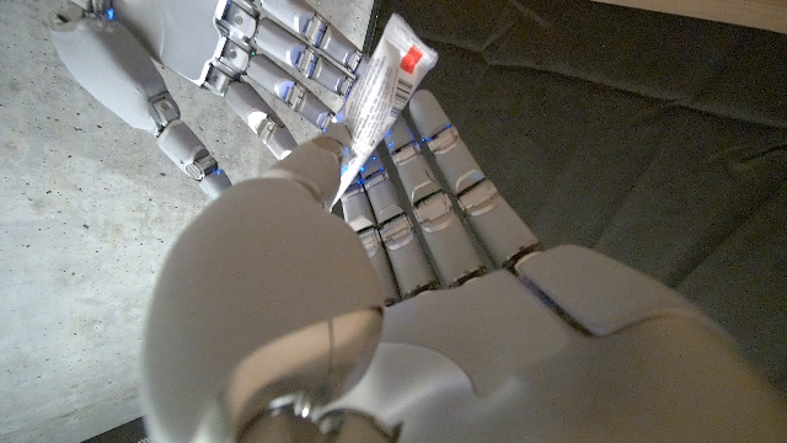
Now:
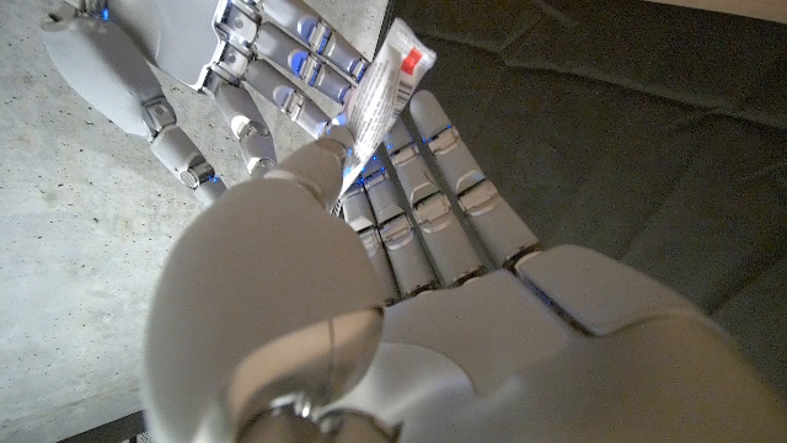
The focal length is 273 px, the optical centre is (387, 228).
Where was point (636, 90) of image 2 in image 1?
[605, 85]
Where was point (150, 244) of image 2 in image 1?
[142, 249]
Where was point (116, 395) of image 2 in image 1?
[109, 404]
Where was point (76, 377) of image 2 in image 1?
[68, 387]
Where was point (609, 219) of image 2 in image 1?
[585, 206]
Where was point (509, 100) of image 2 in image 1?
[491, 97]
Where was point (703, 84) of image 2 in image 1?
[664, 79]
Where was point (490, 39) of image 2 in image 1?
[471, 40]
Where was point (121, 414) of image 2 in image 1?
[114, 423]
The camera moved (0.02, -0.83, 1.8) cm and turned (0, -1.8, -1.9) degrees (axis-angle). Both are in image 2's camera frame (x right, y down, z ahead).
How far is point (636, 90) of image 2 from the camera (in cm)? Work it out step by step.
Same point in image 1: (605, 85)
Lens distortion: small, but non-square pixels can throw off triangulation
Depth by eye ≈ 35.5 cm
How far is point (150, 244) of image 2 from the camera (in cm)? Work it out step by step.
Same point in image 1: (142, 249)
Lens distortion: small
Corrected for the turn = (142, 249) rotated by (0, 1.8, 1.9) degrees = (157, 241)
Parallax in x = 157 - 150 = 7 px, too small to triangulate
Depth by eye ≈ 72.2 cm
